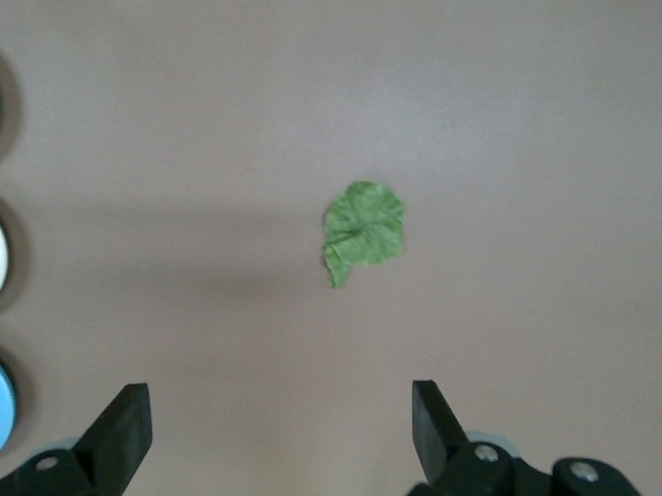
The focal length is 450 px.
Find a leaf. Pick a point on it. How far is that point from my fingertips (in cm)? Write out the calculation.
Where the fingertips would meet: at (282, 388), depth: about 16.4 cm
Leaf: at (363, 232), depth: about 58.9 cm
Forward = object depth - fingertip depth = 58.9 - 16.4 = 42.5 cm
Right of the fingertips: about 7.9 cm
Down from the fingertips: about -5.1 cm
Straight-line distance = sqrt(forward^2 + right^2 + down^2) = sqrt(42.5^2 + 7.9^2 + (-5.1)^2) = 43.5 cm
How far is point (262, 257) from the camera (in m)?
0.603
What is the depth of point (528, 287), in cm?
59.8
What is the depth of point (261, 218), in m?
0.595
